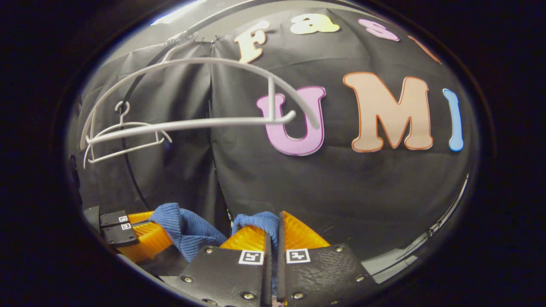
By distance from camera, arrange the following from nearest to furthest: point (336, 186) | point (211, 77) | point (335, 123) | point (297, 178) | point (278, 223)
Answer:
point (278, 223) < point (335, 123) < point (336, 186) < point (297, 178) < point (211, 77)

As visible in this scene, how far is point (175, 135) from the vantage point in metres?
0.552

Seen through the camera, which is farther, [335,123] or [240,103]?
[240,103]

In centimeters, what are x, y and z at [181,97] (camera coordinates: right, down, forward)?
(-46.3, -33.8, 50.8)

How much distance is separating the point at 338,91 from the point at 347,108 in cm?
7.1

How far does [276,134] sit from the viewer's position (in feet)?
1.815

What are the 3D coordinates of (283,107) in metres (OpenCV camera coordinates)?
(0.035, -0.218, 0.502)

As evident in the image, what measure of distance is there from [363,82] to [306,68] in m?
0.212

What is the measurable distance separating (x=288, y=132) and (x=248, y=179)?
0.348 m

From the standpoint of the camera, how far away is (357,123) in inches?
14.53

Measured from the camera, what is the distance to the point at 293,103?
474mm

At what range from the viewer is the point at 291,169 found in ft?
1.809

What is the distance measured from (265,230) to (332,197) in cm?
46.7

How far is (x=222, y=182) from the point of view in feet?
2.543

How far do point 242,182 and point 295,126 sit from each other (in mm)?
430

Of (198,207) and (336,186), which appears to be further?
(198,207)

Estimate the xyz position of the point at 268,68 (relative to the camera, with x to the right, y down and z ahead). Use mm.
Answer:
(-26, -429, 470)

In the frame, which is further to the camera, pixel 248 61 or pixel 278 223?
pixel 248 61

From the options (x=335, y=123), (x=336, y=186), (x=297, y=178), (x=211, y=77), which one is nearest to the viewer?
(x=335, y=123)

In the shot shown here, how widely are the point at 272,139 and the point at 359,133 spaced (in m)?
0.341

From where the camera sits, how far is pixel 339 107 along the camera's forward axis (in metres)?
0.386

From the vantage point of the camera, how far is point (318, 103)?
0.418 meters

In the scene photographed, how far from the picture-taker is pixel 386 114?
297 mm
